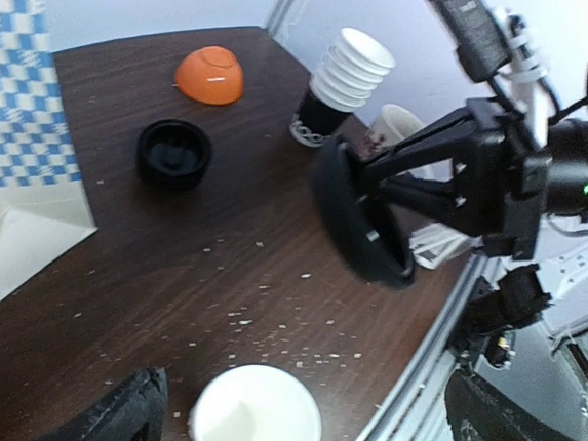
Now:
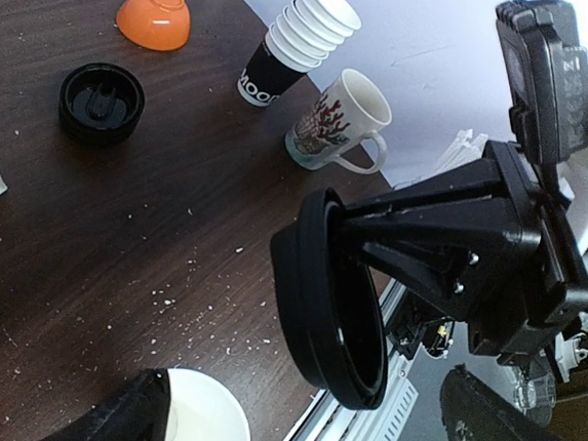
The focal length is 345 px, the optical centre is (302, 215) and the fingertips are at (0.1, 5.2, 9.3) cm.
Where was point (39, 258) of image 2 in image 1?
[128, 287]
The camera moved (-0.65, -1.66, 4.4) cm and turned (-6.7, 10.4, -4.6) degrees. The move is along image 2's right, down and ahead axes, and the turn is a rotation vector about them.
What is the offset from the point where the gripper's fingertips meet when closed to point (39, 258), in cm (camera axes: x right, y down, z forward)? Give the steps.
In image 1: (128, 287)
Lens distortion: too large to triangulate
Depth by eye ≈ 23.6 cm
Right of the camera ≈ -22.6 cm
Down from the camera ≈ 3.8 cm
From the fingertips = (right, down, depth) - fingertips = (-22.6, 3.8, 23.6) - (0.1, 5.2, 9.3) = (-22.7, -1.4, 14.3) cm
If I closed now, would that point be between the fingertips? no
